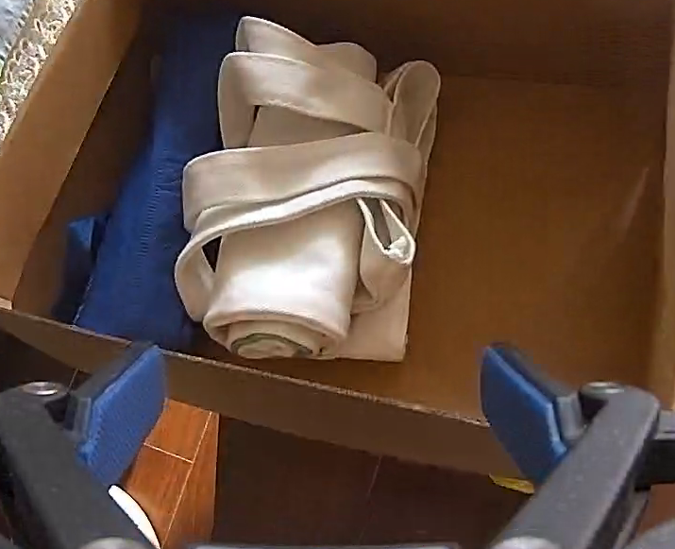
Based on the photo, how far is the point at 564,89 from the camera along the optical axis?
1.236 feet

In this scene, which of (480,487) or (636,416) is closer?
(636,416)

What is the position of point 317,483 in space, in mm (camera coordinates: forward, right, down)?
(490, -13, 149)

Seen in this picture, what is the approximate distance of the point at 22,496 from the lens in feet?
0.22

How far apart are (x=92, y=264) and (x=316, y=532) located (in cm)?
25.1

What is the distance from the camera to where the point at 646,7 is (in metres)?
0.31

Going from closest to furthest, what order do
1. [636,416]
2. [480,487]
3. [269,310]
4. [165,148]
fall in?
[636,416], [269,310], [165,148], [480,487]

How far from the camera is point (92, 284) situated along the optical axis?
13.60 inches

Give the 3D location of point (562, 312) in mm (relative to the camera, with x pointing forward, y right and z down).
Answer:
(331, 108, 20)

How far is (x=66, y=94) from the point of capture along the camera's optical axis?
34.4 centimetres

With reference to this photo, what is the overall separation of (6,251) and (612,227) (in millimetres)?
301

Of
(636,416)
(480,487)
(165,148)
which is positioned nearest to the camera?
(636,416)

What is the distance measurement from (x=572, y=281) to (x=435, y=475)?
0.20m

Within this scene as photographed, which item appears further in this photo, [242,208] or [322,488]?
[322,488]

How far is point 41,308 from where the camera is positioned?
33.6 centimetres

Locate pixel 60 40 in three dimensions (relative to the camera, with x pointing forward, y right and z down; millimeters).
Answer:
(338, -146, -120)

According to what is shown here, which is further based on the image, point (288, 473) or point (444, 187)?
point (288, 473)

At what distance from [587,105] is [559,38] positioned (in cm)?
4.4

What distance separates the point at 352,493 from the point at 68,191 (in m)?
0.28

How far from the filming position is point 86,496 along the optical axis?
0.07 meters

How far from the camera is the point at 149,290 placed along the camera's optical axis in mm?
337

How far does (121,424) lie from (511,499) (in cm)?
40.5

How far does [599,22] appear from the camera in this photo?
1.073 ft
